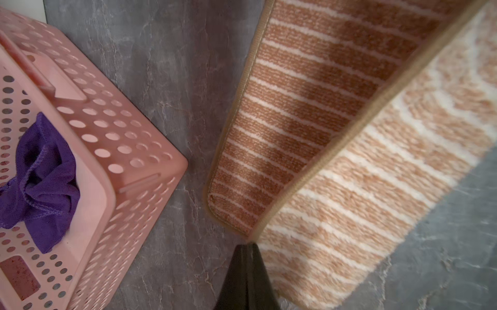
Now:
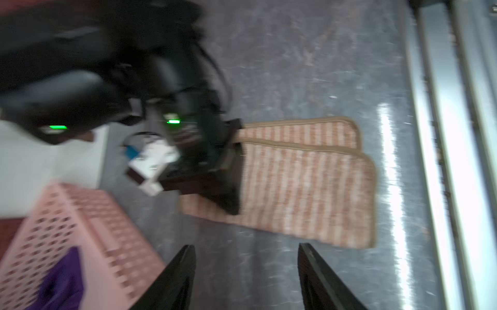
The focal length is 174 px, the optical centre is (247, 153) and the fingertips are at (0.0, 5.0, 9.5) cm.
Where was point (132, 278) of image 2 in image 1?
[108, 140]
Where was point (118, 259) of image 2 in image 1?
[81, 113]
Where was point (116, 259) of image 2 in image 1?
[78, 113]
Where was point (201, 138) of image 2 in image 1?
out of view
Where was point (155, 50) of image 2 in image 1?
out of view
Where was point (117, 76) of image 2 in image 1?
out of view
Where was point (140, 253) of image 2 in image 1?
[121, 115]
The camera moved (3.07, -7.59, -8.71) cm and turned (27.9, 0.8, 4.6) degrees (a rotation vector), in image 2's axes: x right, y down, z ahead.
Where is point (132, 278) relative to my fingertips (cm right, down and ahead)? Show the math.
Match in image 1: (108, 140)
Lens distortion: small
With the camera's turn undone = (108, 140) rotated by (-27.9, -0.8, -4.6) degrees = (92, 243)
Parallax in x = 92 - 132 = -40 px
Pixels from centre = 92 - 247 = -155 px
Depth = (focal length * move right - pixels from centre * move ahead) / parallax = (174 * 3.07 - (-155) * (-8.71)) / (-40) = (534.18 - 1350.05) / (-40) = -815.87 / (-40) = 20.4 cm
Right of the camera: about -13.4 cm
Down from the camera: about 13.7 cm
From the fingertips = (right, down, depth) - fingertips = (-13.4, 13.7, 20.4) - (0.0, 5.0, 9.5) = (-13.4, 8.7, 10.9) cm
If I closed now, would that point be between the fingertips? no
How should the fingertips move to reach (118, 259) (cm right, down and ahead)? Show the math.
Match in image 1: (81, 113)
Lens distortion: small
With the camera's turn undone = (81, 113) rotated by (-27.9, -0.8, -4.6) degrees = (72, 214)
Parallax in x = 72 - 118 = -46 px
Pixels from centre = 72 - 247 = -175 px
Depth = (focal length * move right - pixels from centre * move ahead) / parallax = (174 * 3.07 - (-175) * (-8.71)) / (-46) = (534.18 - 1524.25) / (-46) = -990.07 / (-46) = 21.5 cm
Right of the camera: about -16.0 cm
Down from the camera: about 12.3 cm
From the fingertips = (right, down, depth) - fingertips = (-16.0, 12.3, 21.5) - (0.0, 5.0, 9.5) = (-16.0, 7.3, 12.0) cm
If I closed now, would that point be between the fingertips? no
